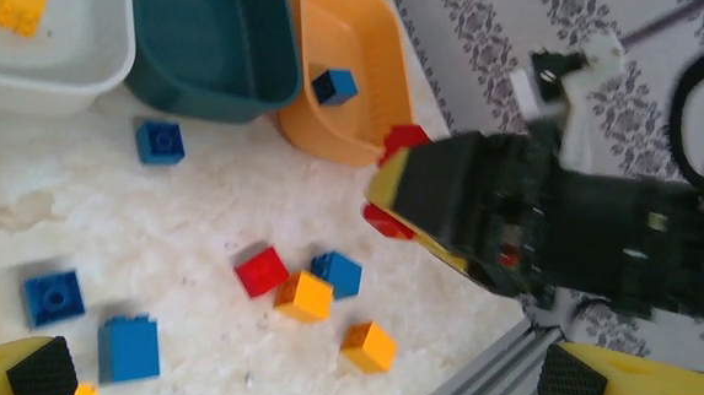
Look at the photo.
Question: Taking the orange tub at [348, 30] as the fixed target, in which direction, right or left, must the blue brick at [129, 356] travel within the frame?
Answer: Right.

Question: which direction in depth does the orange tub at [348, 30] travel to get to the yellow brick at [304, 299]: farther from the camera or closer to it?
Answer: Closer.

Question: Which side of the image would the yellow brick at [304, 299] move toward on its way to the blue brick at [129, 356], the left or the right?
Answer: Left.

Question: Measured from the camera, is the orange tub at [348, 30] closer or farther than the blue brick at [129, 356]?
Answer: Farther.

Question: The yellow brick at [304, 299] stays where it is. Does the orange tub at [348, 30] need to move up or down in the image to get there?
Answer: Down.

Question: Judging by the image, which way, down or up, should the orange tub at [348, 30] go to reach the blue brick at [129, 356]?
Answer: Down.

Question: Is the width of the blue brick at [129, 356] small enough for fingers that open to 4 inches? (Y/N)
Answer: Y.

